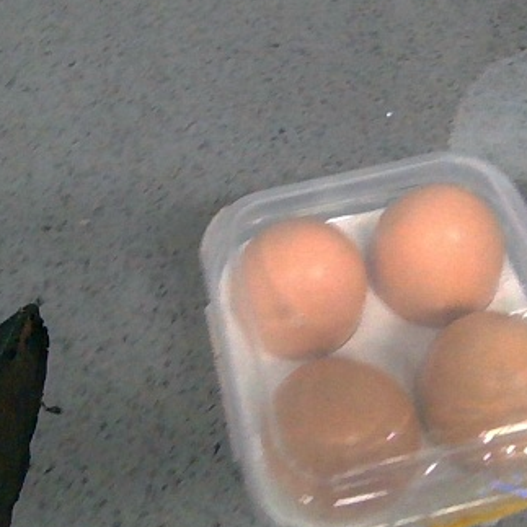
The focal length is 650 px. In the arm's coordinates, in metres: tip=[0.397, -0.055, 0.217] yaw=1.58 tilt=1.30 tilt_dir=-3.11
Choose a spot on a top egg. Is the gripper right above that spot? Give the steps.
Top egg: at (438, 252)
Going straight down, the gripper lands at: (304, 524)
Gap right in the picture ≈ 0.044 m
Gap up in the picture ≈ 0.067 m
Picture right, in the arm's axes = (cos(yaw), sin(yaw)) = (cos(1.58), sin(1.58)) = (-0.009, 1.000)
Picture up, in the arm's axes = (-sin(yaw), cos(yaw)) = (-1.000, -0.009)
Move = gap right × picture right + gap up × picture up = 0.044 × (-0.009, 1.000) + 0.067 × (-1.000, -0.009) = (-0.067, 0.043) m
New position = tip + move = (0.397, -0.055) + (-0.067, 0.043) = (0.330, -0.012) m
Length of the move = √((-0.067)² + 0.043²) = 0.080 m
Lined up (within 0.02 m)? 0.080 ≥ 0.02, so no
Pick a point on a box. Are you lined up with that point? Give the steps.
Box: at (434, 483)
Going straight down, the gripper lands at: (304, 524)
Gap right in the picture ≈ 0.035 m
Gap up in the picture ≈ 0.008 m
Picture right, in the arm's axes = (cos(yaw), sin(yaw)) = (cos(1.58), sin(1.58)) = (-0.009, 1.000)
Picture up, in the arm's axes = (-sin(yaw), cos(yaw)) = (-1.000, -0.009)
Move = gap right × picture right + gap up × picture up = 0.035 × (-0.009, 1.000) + 0.008 × (-1.000, -0.009) = (-0.008, 0.035) m
New position = tip + move = (0.397, -0.055) + (-0.008, 0.035) = (0.389, -0.020) m
Length of the move = √((-0.008)² + 0.035²) = 0.036 m
Lined up (within 0.02 m)? 0.036 ≥ 0.02, so no
